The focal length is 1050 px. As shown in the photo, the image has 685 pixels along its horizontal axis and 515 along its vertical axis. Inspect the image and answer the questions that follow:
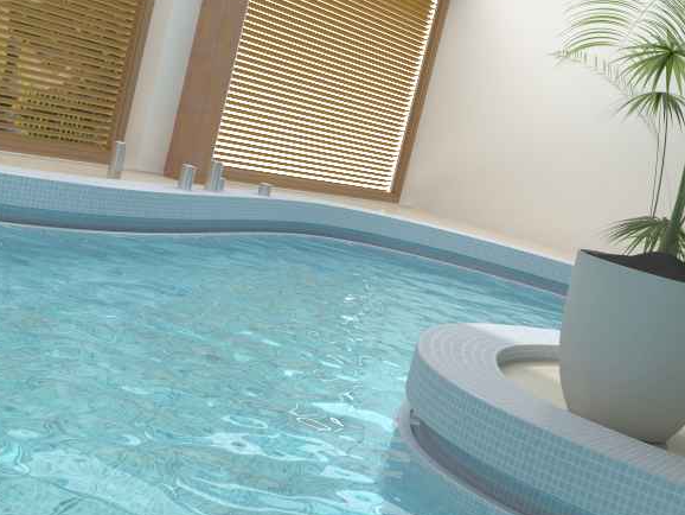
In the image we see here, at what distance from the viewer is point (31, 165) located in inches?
321

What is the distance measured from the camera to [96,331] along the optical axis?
4705 millimetres

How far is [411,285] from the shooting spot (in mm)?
8681

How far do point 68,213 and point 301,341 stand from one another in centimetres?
249

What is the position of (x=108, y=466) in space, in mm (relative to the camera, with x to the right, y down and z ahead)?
(-707, 632, 3170)

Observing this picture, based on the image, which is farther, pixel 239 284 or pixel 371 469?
pixel 239 284

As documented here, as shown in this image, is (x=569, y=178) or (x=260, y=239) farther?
(x=569, y=178)

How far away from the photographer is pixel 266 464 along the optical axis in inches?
139

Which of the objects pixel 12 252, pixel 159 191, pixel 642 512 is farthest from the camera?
pixel 159 191

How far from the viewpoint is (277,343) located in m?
5.37

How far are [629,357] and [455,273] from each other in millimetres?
6341

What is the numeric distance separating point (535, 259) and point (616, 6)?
3.95 metres

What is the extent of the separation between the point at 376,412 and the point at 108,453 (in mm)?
1535

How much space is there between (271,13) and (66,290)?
22.1 ft

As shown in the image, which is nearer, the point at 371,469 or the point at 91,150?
the point at 371,469

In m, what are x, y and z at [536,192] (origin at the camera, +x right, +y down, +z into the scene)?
(2.44, -0.81, 13.26)

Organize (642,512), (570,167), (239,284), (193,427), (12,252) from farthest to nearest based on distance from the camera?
1. (570,167)
2. (239,284)
3. (12,252)
4. (193,427)
5. (642,512)

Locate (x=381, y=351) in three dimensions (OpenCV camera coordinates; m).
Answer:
(0.21, 0.52, 5.79)

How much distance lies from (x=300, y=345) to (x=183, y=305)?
73 centimetres

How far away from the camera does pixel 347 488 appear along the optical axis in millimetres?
3513

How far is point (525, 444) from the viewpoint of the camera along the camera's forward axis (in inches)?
143

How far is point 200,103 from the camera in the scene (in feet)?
32.0

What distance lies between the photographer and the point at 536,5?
1331cm
